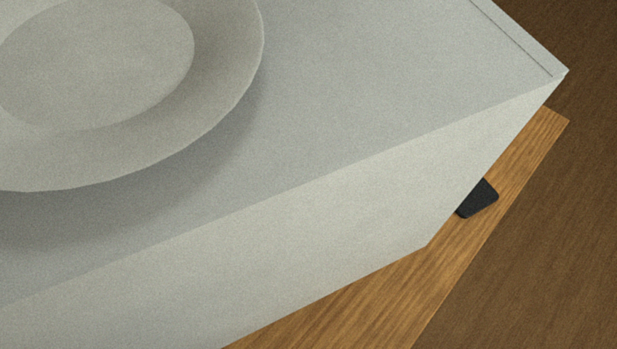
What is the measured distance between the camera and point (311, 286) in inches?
17.00

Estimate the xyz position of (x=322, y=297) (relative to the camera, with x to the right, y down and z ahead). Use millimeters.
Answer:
(18, 158, 508)

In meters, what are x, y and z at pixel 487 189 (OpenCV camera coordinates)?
(0.270, 0.023, 0.595)

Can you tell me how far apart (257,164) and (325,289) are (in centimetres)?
29.7

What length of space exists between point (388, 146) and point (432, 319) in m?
1.293

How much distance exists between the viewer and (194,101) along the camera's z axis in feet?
0.768

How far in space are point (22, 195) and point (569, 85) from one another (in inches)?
91.85

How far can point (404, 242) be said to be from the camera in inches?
18.46

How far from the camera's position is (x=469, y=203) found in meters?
0.582

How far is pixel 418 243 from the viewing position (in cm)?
51.8

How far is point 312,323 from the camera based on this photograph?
19.40 inches

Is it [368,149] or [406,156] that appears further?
[406,156]

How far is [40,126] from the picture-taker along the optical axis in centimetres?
22.9

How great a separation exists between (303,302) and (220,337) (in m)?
0.106

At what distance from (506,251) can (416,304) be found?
117.2 cm

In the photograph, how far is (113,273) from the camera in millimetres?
203

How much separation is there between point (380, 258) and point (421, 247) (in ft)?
0.324

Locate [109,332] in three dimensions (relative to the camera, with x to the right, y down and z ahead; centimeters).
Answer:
(-13.5, 10.7, 26.7)

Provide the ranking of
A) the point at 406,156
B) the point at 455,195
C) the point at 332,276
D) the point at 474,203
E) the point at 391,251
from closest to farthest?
the point at 406,156
the point at 455,195
the point at 332,276
the point at 391,251
the point at 474,203

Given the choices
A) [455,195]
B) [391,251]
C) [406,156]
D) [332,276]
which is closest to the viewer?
[406,156]

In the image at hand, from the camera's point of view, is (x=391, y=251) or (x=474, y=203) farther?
(x=474, y=203)

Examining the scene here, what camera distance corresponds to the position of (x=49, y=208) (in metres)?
0.207
